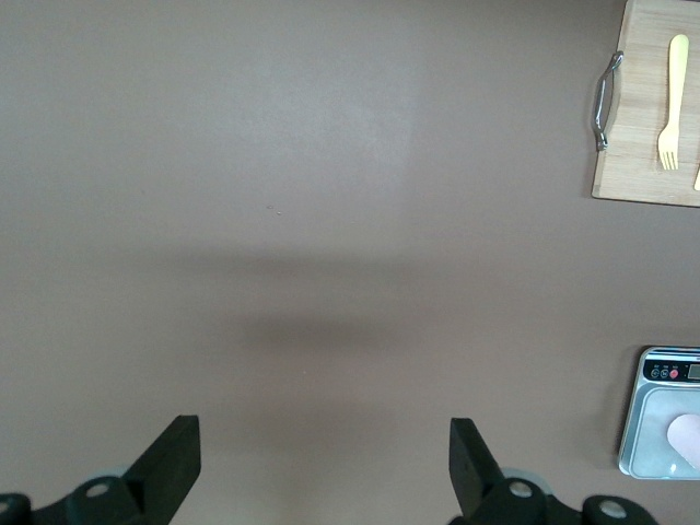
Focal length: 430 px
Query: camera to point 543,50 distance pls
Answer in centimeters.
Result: It's 51.6 cm away.
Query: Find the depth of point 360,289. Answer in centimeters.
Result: 55.7 cm.
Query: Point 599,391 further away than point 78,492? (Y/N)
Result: Y.
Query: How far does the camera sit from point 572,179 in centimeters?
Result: I'd say 55.2 cm.
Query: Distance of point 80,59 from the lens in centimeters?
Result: About 47.5 cm from the camera.
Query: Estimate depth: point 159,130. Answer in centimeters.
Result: It's 49.7 cm away.
